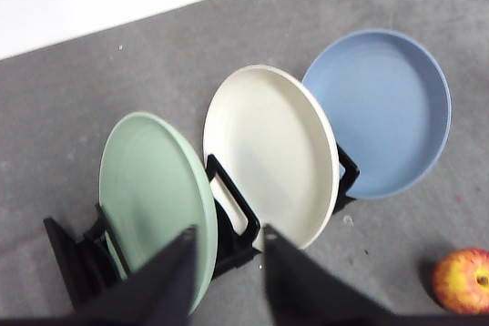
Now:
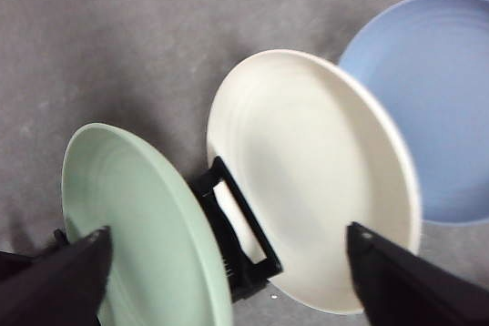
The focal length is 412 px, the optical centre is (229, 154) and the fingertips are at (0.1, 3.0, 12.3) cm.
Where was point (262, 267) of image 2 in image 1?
[247, 234]
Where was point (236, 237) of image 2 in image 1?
[228, 220]
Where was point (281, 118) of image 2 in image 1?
[253, 122]
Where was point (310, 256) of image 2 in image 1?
[280, 218]
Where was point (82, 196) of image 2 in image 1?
[114, 186]
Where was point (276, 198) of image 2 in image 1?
[254, 180]
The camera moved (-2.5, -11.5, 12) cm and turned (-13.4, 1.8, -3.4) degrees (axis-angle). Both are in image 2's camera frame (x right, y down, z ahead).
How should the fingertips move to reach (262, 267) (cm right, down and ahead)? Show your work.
In image 1: (247, 234)
Lens distortion: small
Corrected for the turn = (247, 234) rotated by (13.4, -1.8, 3.4) degrees = (232, 137)
Shift in y = 137 - 267 = -130 px
Pixels from centre = 137 - 154 = -17 px
Depth = (focal length · move down - pixels from centre · move ahead) / shift = (412 · (-11.5) - (-17) · 12) / (-130) = (-4738 - (-204)) / (-130) = -4534 / (-130) = 34.9 cm
Right of the camera = (x - centre x) · depth / focal length = (262 - 229) · 34.9 / 412 = 2.8 cm
Down from the camera = (y - centre y) · depth / focal length = (267 - 154) · 34.9 / 412 = 9.6 cm
From the fingertips = (right, down, depth) - fingertips = (2.8, 9.6, 34.9) - (0.1, 3.0, 12.3) = (2.7, 6.6, 22.6) cm
Would closing now pinch that exact spot? no
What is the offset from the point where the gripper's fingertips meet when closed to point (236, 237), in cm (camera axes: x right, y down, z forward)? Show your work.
In image 1: (228, 220)
Lens distortion: small
Corrected for the turn = (228, 220) rotated by (13.4, -1.8, 3.4) degrees = (214, 123)
Shift in y = 123 - 237 = -114 px
Pixels from centre = 123 - 154 = -31 px
Depth = (focal length · move down - pixels from centre · move ahead) / shift = (412 · (-11.5) - (-31) · 12) / (-114) = (-4738 - (-372)) / (-114) = -4366 / (-114) = 38.3 cm
Right of the camera = (x - centre x) · depth / focal length = (236 - 229) · 38.3 / 412 = 0.7 cm
Down from the camera = (y - centre y) · depth / focal length = (237 - 154) · 38.3 / 412 = 7.7 cm
From the fingertips = (right, down, depth) - fingertips = (0.7, 7.7, 38.3) - (0.1, 3.0, 12.3) = (0.6, 4.7, 26.0) cm
Would closing now pinch that exact spot? no
